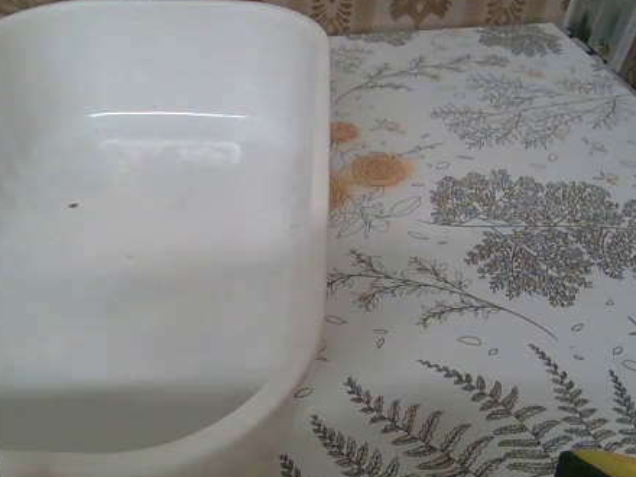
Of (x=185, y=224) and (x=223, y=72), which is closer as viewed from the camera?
(x=185, y=224)

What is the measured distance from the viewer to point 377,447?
18.4 cm

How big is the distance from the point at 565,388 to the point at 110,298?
17.5 centimetres

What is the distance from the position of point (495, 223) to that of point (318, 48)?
0.113m

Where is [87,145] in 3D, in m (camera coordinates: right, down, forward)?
(-0.123, -0.050, 0.294)

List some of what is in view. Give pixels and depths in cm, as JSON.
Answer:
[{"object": "white container", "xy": [96, 239], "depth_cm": 24.6}]

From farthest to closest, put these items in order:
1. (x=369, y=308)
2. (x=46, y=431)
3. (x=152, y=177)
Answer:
(x=152, y=177) → (x=369, y=308) → (x=46, y=431)

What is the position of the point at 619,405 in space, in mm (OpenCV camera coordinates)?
(105, 58, 201)

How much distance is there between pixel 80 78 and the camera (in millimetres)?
292

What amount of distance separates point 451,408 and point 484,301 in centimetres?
5.4

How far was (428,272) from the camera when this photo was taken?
0.801ft

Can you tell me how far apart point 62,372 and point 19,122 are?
0.469ft

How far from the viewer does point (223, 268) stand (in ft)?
0.776

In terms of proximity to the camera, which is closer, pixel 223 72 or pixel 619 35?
pixel 223 72

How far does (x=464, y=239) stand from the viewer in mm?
261

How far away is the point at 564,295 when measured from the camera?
238 millimetres

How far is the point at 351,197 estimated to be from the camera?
0.279m

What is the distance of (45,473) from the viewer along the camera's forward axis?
10.7cm
